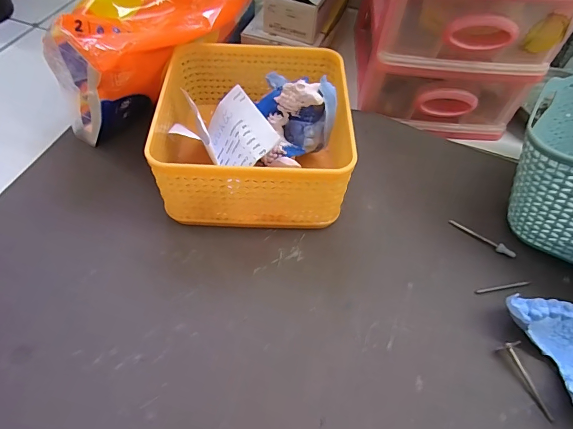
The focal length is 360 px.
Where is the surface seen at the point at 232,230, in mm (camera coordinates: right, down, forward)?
(-40, 12, 265)

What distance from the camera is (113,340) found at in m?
0.216

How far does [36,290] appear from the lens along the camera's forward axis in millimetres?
231

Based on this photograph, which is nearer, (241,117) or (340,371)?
(340,371)

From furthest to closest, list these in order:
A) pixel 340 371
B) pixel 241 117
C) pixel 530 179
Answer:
pixel 241 117
pixel 530 179
pixel 340 371

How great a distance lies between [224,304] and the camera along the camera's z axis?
231mm

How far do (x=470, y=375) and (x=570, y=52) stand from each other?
347 mm

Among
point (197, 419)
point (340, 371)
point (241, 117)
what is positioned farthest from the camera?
point (241, 117)

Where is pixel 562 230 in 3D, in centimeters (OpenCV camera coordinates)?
(17.3, 1.0, 23.5)

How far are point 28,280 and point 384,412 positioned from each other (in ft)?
0.787

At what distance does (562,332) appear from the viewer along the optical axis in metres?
0.225

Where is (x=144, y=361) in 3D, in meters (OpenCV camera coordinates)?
(-0.085, 0.088, 0.209)

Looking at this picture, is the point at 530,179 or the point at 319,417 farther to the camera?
the point at 530,179

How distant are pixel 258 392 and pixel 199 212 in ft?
0.404

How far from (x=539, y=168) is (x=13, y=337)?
331mm

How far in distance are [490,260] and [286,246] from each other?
14.5 centimetres

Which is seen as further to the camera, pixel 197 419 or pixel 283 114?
pixel 283 114

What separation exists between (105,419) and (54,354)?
5.1 cm

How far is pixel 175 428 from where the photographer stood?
0.187 m

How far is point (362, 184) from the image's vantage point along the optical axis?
298mm

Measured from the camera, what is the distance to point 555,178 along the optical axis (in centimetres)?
21.8

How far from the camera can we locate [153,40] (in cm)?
25.3

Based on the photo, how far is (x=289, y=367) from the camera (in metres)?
0.211
